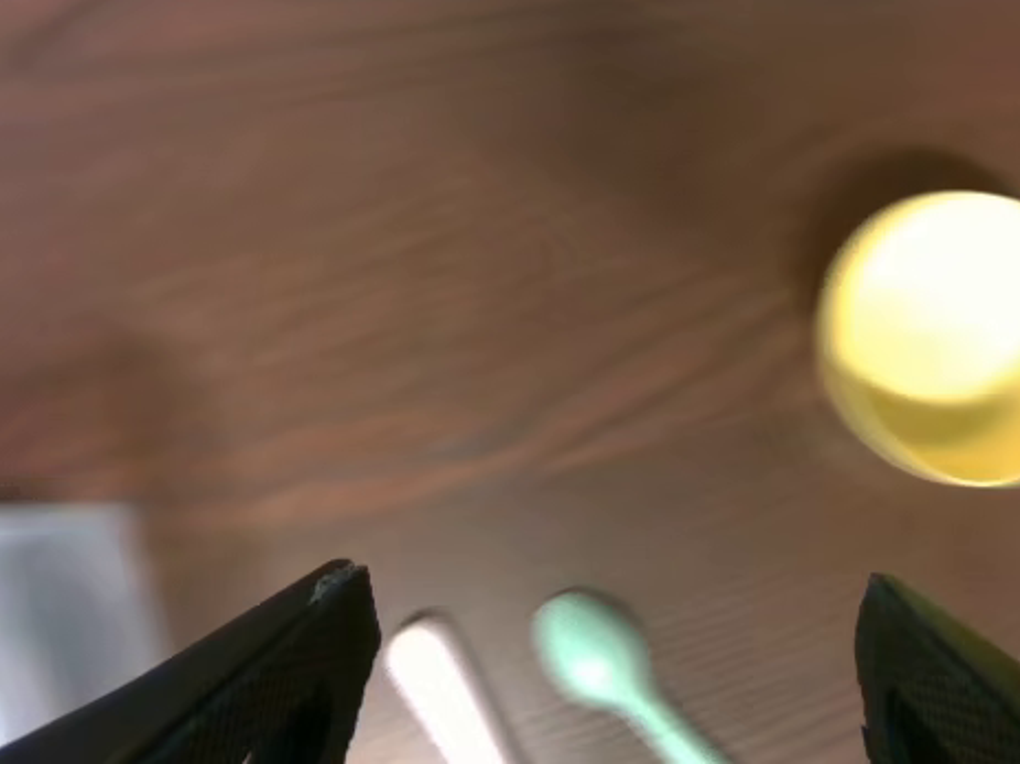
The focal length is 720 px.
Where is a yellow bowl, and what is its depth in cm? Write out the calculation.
Pixel: (977, 353)
Edge pixels: (975, 192), (975, 485)
Apparent size = 485 - 192 = 293 px
Actual size: about 12.0 cm
Depth = focal length * actual size / apparent size = 720 * 12.0 / 293 = 29.5 cm
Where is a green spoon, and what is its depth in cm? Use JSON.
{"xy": [591, 644], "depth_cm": 30.4}
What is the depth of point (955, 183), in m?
0.34
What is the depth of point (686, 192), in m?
0.34
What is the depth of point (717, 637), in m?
0.31
